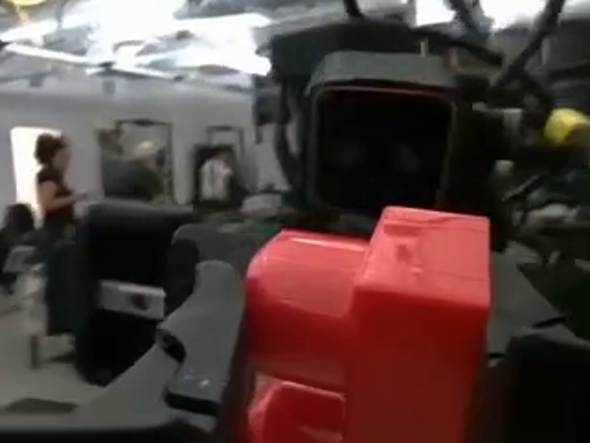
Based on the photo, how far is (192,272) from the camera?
0.179 meters

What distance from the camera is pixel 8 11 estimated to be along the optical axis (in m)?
4.366

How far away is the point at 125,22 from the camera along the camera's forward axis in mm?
4783

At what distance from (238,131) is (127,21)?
1.366 metres

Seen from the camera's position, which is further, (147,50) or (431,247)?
(147,50)

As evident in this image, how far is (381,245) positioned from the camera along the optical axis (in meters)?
0.102

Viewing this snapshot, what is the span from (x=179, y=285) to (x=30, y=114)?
5743mm

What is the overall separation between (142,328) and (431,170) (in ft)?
0.359

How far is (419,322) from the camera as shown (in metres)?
0.089

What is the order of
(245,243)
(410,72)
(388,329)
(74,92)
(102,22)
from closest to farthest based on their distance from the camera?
(388,329), (245,243), (410,72), (102,22), (74,92)

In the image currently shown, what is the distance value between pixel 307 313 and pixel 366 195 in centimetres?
11.5

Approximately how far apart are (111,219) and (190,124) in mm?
5365

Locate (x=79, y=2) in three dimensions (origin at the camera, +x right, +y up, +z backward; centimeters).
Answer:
(-170.4, 173.6, -449.8)

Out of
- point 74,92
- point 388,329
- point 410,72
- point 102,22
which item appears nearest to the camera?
point 388,329

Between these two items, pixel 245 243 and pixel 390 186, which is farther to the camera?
pixel 390 186

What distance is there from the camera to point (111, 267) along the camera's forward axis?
0.628 feet

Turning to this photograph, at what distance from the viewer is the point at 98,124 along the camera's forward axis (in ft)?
17.668

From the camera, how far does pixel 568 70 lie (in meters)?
4.813

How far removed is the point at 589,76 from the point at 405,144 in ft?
17.155

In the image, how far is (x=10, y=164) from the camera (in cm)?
529.3

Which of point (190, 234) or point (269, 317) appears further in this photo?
point (190, 234)

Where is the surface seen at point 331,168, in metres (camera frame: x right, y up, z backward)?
(0.012, 0.018, -0.205)

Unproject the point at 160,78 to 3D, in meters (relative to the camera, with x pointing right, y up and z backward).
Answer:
(-1.240, 1.321, -5.345)
